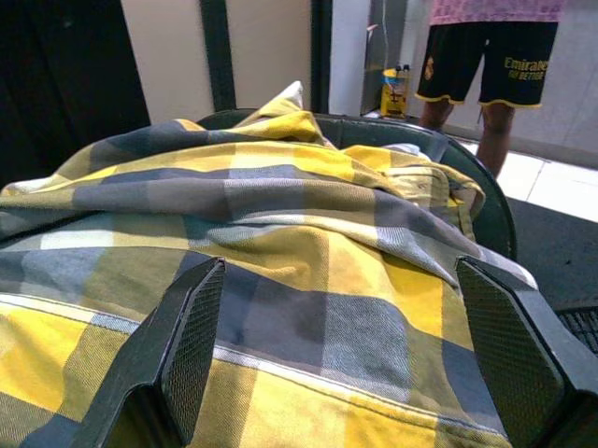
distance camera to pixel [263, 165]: 218 mm
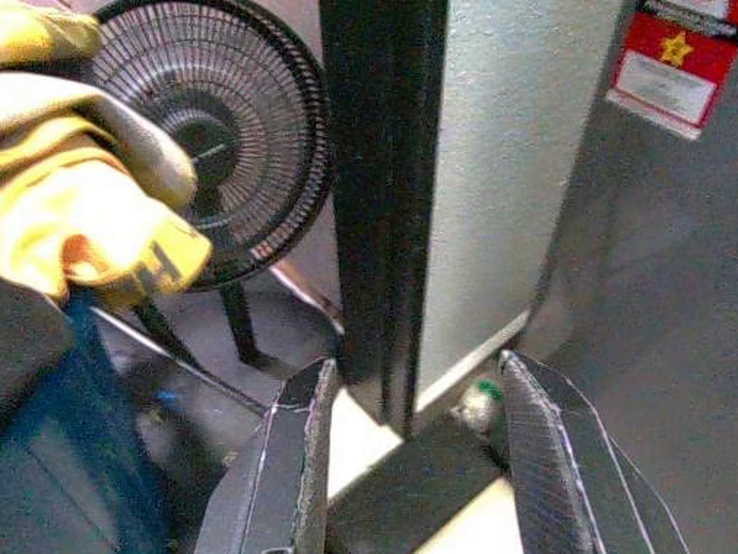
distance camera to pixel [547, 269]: 659 mm
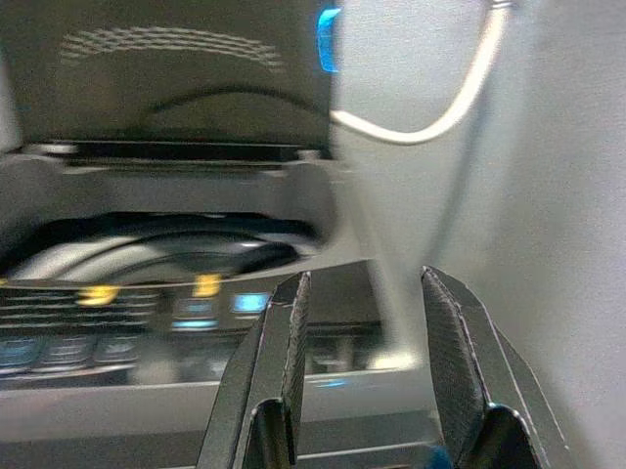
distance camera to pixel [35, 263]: 499 mm
